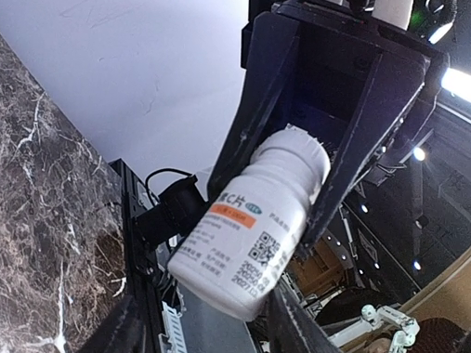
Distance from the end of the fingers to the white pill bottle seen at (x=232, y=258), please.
2.3 cm.
